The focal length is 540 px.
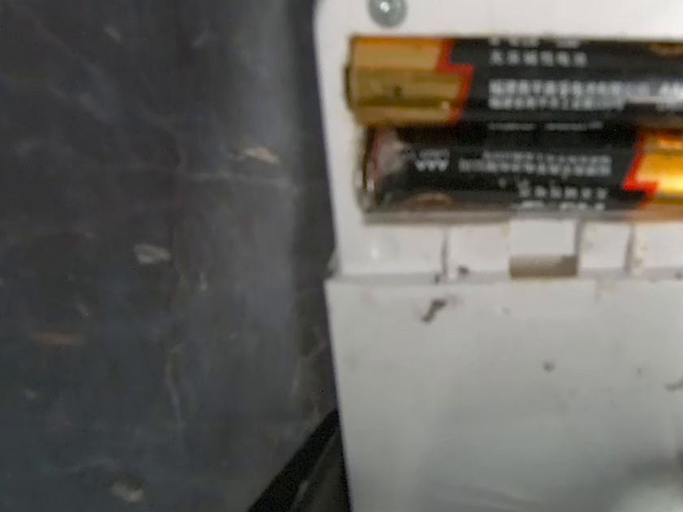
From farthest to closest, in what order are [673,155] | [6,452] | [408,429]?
[6,452], [408,429], [673,155]

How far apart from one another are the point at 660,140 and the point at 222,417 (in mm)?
84

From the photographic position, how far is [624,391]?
7.0 centimetres

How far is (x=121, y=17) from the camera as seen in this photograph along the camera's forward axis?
0.077 m

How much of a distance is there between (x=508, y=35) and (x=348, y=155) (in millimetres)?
23

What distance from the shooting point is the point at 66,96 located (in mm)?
84

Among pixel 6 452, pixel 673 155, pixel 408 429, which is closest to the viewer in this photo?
pixel 673 155

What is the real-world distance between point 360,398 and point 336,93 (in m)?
0.038

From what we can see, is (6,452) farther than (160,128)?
Yes

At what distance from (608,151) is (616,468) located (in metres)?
0.045

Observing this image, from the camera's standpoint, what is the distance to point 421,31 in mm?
58

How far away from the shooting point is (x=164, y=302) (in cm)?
9.8

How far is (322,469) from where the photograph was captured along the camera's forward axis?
90mm

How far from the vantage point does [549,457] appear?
77 mm

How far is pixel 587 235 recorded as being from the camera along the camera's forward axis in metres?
0.062

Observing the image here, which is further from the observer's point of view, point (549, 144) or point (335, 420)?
point (335, 420)

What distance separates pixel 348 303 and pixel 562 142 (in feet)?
0.105

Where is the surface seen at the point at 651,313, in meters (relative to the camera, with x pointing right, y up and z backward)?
(0.039, -0.008, -0.064)

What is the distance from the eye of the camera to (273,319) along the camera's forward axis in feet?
0.317

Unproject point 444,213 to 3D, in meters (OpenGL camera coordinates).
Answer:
(0.013, 0.005, -0.067)

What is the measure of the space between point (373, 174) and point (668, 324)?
42mm

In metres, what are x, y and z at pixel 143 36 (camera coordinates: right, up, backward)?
(-0.024, 0.027, -0.078)

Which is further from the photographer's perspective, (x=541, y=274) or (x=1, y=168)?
(x=1, y=168)
